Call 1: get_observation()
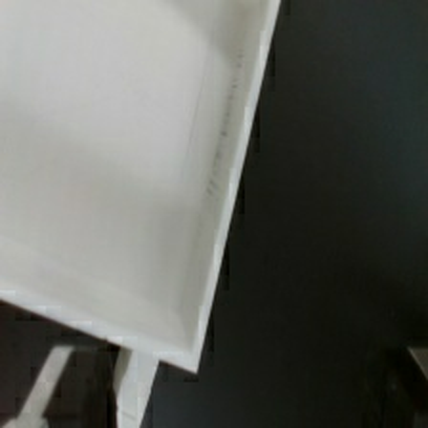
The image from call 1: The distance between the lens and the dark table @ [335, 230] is 302 millimeters.
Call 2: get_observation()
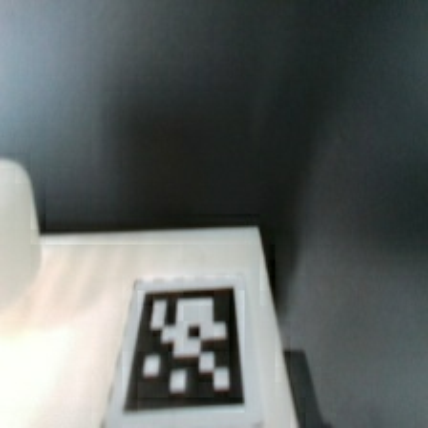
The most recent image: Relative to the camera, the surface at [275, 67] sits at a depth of 75 millimeters.
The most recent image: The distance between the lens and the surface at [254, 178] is 81 millimeters.
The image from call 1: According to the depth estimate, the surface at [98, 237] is 136 millimeters from the camera.
